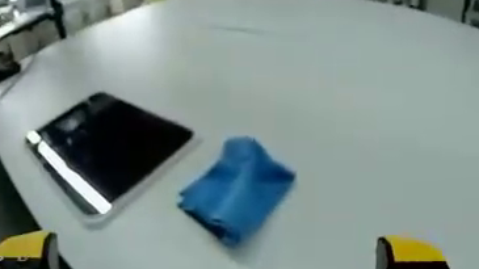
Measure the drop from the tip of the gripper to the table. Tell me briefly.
To bring its tips level with the table, the hand must descend 8.6 centimeters.
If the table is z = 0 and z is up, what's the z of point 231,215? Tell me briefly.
Point 231,215 is 2.7 centimeters above the table.
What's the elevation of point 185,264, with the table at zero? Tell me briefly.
Relative to the table, the height of point 185,264 is 0.0 centimeters.
